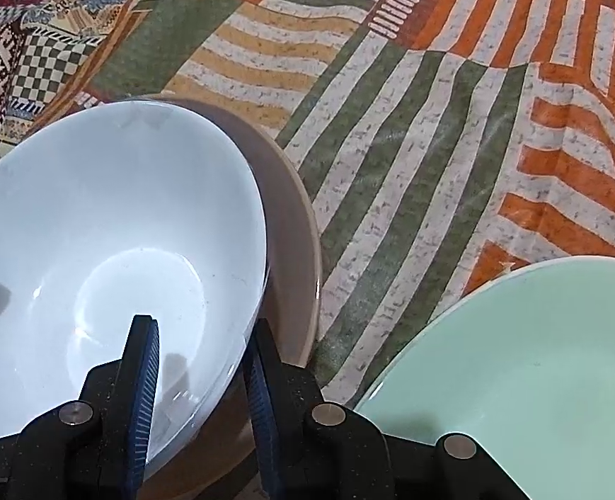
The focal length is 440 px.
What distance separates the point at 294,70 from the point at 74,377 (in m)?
0.184

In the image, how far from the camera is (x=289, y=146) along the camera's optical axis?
0.202m

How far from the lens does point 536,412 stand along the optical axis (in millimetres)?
133

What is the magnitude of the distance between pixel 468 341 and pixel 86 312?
140 millimetres

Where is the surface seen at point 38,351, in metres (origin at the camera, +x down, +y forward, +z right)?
(0.042, 0.145, -0.103)

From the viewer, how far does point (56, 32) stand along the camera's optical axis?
449mm

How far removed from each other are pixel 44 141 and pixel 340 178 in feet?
0.414

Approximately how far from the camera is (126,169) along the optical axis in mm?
153

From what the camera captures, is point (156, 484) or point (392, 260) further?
point (392, 260)

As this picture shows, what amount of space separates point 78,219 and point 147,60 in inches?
5.52

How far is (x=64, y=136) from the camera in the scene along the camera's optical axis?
0.147 metres

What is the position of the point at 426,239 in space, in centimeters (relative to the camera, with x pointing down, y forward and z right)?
(-0.4, 17.4, 4.9)

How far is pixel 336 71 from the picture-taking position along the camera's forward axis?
0.712 feet

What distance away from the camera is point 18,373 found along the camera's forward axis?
138 millimetres

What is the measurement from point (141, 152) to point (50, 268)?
0.063 metres

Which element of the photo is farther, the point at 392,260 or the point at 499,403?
the point at 392,260

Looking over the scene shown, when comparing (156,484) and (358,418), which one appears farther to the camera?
(156,484)

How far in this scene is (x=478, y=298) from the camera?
13.6 cm

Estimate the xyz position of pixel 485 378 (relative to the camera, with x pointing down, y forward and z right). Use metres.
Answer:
(0.043, 0.136, 0.062)

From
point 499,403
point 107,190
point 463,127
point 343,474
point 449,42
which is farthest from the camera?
point 449,42

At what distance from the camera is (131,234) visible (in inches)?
6.30

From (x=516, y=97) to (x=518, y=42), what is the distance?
0.059 m

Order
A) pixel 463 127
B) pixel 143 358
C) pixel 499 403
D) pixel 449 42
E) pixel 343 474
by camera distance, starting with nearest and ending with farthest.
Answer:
pixel 343 474
pixel 143 358
pixel 499 403
pixel 463 127
pixel 449 42
